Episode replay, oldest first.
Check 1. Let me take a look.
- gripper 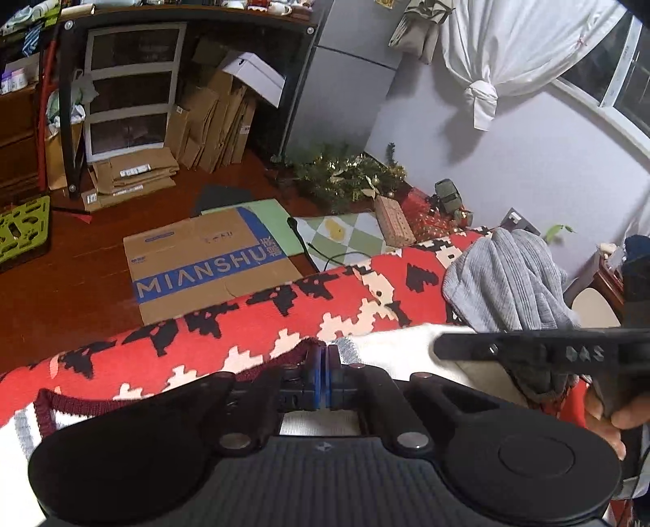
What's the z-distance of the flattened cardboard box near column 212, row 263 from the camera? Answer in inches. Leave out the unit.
32.7
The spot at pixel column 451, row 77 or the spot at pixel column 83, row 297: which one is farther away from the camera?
spot at pixel column 451, row 77
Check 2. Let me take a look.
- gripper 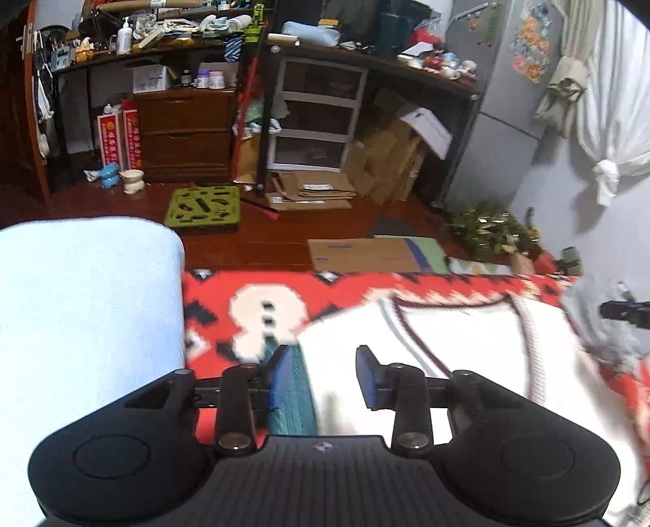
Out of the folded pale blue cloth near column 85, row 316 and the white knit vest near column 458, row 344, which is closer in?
folded pale blue cloth
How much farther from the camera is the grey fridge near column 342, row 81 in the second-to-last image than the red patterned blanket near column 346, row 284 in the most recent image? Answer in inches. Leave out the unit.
32.1
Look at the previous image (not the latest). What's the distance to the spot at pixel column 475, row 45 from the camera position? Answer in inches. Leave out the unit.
33.3
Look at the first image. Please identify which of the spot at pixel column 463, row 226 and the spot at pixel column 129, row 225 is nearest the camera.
spot at pixel column 129, row 225
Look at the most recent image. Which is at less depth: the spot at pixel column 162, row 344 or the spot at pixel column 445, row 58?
spot at pixel column 162, row 344
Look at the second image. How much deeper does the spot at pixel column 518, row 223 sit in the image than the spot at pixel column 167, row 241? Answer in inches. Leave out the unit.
49.7
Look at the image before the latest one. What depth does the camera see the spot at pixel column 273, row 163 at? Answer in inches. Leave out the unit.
51.6
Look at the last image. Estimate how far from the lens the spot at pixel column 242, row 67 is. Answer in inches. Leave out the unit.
41.1
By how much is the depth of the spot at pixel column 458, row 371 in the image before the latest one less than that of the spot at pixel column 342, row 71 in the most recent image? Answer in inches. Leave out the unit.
42.3
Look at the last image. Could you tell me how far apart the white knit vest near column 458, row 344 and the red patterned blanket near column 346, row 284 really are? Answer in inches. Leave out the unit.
5.3
